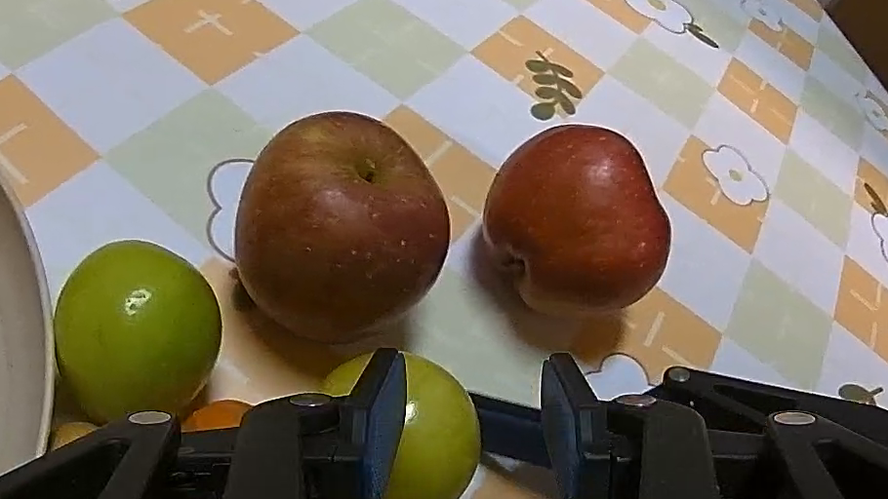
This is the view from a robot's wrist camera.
Q: how wide would u say the larger apple at (340, 226) is
I need it in mm.
A: 63 mm.
Q: What's the spatial distance between the small round fruit at (140, 323) and the larger apple at (340, 226)? I need it in mm.
A: 58 mm.
Q: I want the one farther from the camera, the larger apple at (340, 226) or the small round fruit at (140, 323).
A: The larger apple.
